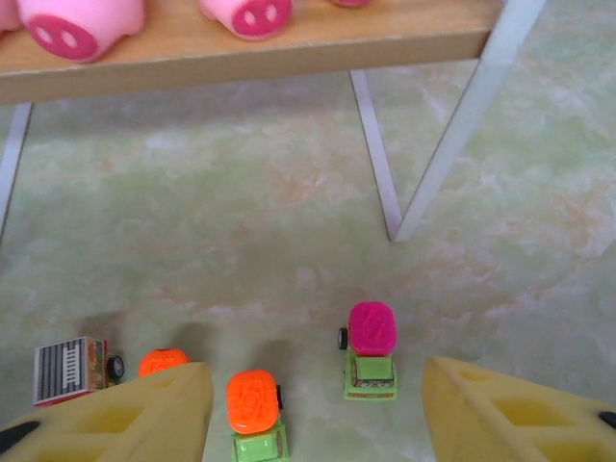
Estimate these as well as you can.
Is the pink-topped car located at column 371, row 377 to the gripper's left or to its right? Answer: right
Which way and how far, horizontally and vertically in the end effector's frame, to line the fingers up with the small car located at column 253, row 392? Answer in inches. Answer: 1.2 in to the left, then 3.1 in down
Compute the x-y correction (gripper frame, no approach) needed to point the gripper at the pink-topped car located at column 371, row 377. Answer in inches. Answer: 1.2 in to the right, then 3.1 in down
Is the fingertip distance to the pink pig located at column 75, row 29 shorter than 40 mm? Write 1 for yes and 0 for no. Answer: 0
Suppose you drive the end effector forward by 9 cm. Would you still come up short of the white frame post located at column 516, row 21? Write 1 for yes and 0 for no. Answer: 0
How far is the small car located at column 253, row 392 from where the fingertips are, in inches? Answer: about 4.2 in
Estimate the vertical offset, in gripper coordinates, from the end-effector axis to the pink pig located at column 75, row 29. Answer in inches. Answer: 3.1 in up
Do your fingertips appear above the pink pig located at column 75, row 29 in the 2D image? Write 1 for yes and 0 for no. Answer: 0
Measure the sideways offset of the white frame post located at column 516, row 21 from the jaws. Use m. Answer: 0.058 m to the right
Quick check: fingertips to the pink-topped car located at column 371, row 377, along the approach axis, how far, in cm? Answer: about 7.7 cm
